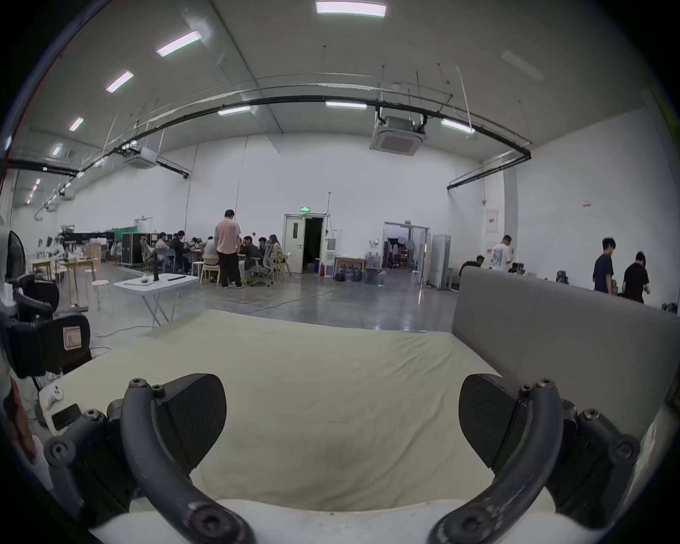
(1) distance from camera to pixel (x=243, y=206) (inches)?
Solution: ~270.9 inches
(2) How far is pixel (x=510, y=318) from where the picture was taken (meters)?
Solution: ~0.790 meters
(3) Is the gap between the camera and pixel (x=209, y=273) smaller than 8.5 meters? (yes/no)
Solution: yes
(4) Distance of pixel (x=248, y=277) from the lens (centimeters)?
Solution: ~472.0 centimeters
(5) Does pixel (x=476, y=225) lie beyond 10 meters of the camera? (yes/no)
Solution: no
